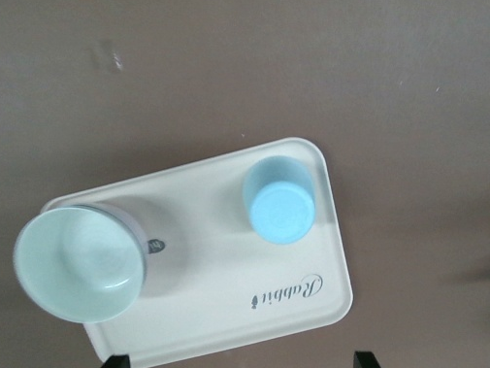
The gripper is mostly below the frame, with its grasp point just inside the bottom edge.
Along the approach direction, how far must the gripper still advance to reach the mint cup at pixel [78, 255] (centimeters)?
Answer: Moving straight along its axis, the tool tip reaches the level of the mint cup at pixel [78, 255] after 23.0cm.
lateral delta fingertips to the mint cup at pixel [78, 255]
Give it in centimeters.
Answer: The lateral offset of the mint cup at pixel [78, 255] from the gripper fingertips is 19.0cm left.
